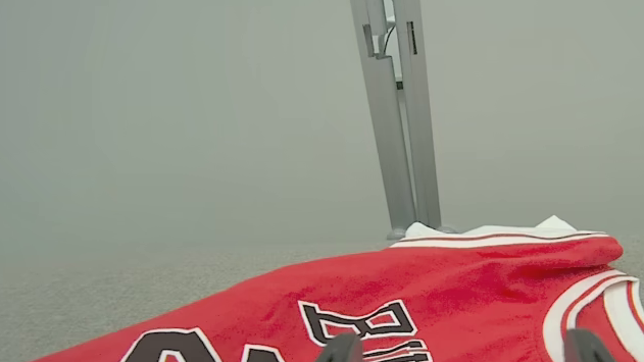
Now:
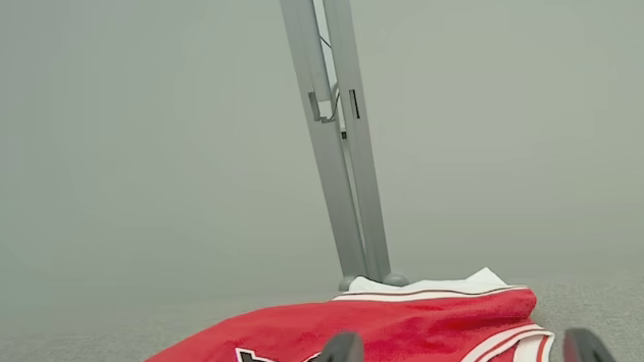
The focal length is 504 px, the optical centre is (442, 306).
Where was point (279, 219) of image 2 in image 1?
[326, 163]
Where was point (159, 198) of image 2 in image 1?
[205, 137]
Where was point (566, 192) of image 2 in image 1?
[638, 141]
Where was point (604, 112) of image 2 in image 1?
out of view
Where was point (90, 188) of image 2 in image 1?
[135, 124]
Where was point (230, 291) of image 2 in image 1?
[275, 237]
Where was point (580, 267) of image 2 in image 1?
out of view
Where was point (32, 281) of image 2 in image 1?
[79, 221]
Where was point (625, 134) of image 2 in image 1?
out of view
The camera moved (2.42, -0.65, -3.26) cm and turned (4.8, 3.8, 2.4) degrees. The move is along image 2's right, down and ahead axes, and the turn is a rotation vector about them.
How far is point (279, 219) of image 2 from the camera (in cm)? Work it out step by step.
Match in image 1: (326, 163)
Lens distortion: small
With the camera's turn undone = (326, 163) rotated by (-4.8, -3.8, -2.4) degrees = (288, 211)
Shift in x = 288 − 279 = 9 px, too small to triangulate
Depth by eye ≈ 72.5 cm
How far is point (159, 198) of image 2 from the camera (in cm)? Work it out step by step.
Match in image 1: (205, 137)
Lens distortion: small
With the camera's turn undone = (205, 137) rotated by (-4.8, -3.8, -2.4) degrees = (163, 189)
Shift in y = 189 − 198 = -9 px, too small to triangulate
Depth by eye ≈ 71.1 cm
